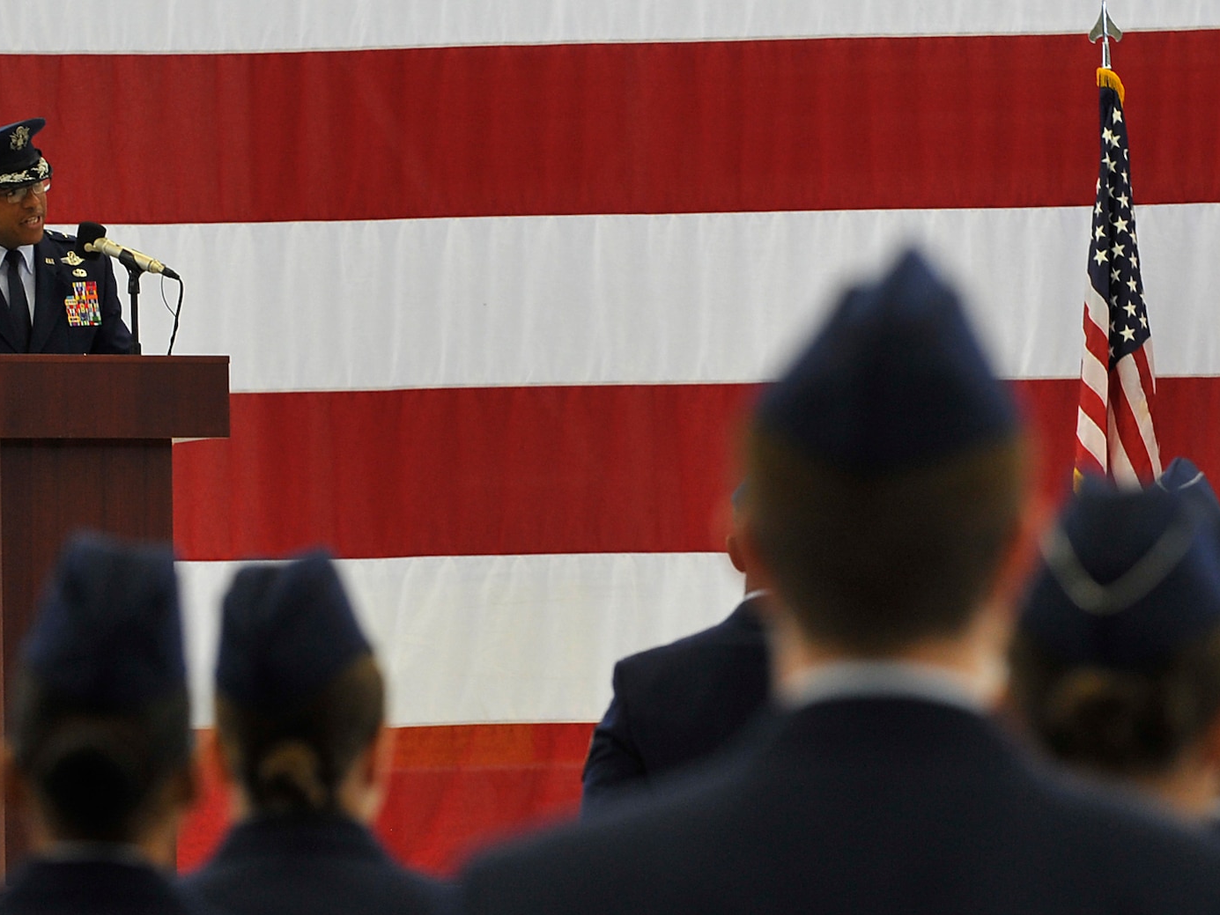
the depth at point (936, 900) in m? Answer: Estimated at 2.99 metres.
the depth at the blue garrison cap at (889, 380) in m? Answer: Estimated at 3.01 metres.
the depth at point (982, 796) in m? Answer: Estimated at 3.02 metres.
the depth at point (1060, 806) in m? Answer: Estimated at 3.02 metres.
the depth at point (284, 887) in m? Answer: Estimated at 3.98 metres.
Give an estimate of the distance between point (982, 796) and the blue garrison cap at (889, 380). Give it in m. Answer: I get 0.36 metres.
